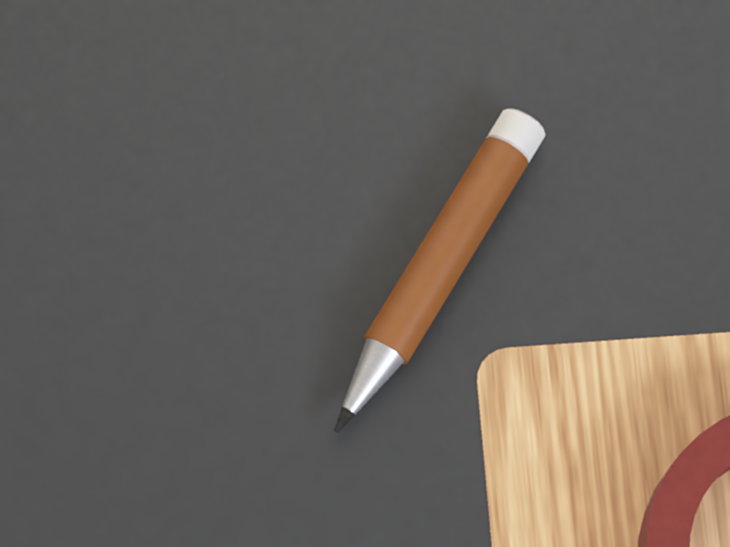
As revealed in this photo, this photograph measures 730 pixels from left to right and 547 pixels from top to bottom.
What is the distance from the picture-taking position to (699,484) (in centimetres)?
68.2

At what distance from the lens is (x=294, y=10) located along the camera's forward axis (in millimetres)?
754

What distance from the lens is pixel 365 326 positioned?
2.368 ft

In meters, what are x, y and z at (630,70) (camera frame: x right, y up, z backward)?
(0.096, 0.073, -0.748)

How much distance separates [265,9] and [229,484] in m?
0.17

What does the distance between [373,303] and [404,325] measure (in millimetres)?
24

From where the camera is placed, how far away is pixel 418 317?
70.6 centimetres

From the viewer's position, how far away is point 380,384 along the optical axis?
0.70m

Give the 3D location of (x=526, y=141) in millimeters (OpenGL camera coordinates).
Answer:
(57, 46, -724)

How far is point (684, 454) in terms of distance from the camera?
68.5cm

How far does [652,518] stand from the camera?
679 mm

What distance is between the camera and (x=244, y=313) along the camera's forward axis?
723 mm

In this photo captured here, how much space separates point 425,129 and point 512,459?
0.12 m

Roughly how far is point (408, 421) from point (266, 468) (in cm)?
5.1

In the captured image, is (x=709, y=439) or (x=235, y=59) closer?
(x=709, y=439)

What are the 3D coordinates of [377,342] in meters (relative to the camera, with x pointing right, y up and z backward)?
(0.004, -0.023, -0.704)

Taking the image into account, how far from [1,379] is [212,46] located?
0.14 metres

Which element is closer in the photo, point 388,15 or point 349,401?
point 349,401

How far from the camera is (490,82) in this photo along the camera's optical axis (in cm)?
74.7

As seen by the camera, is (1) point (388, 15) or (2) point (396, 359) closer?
(2) point (396, 359)
